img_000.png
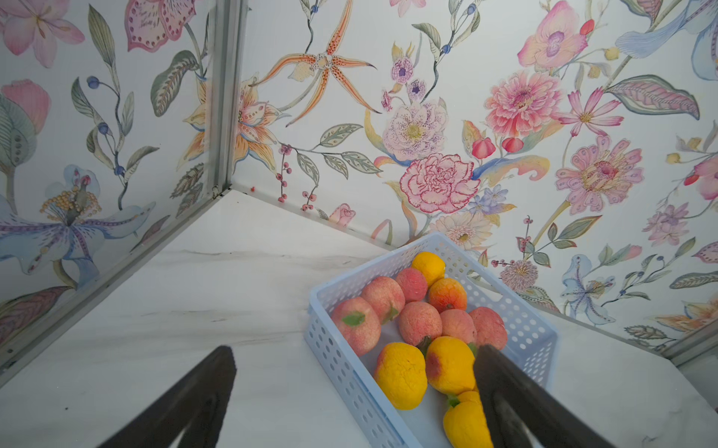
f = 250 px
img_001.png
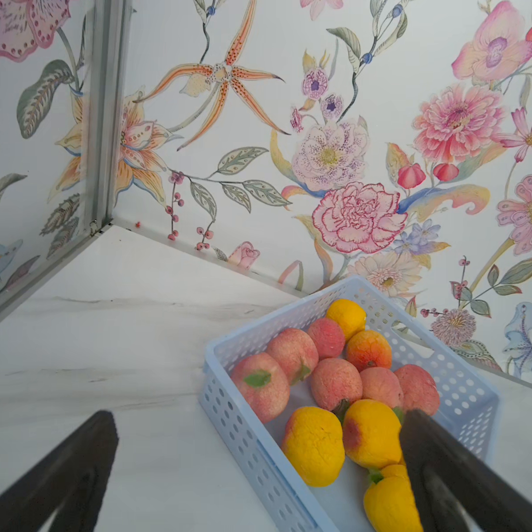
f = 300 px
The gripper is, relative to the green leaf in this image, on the right.
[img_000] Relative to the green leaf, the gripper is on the right.
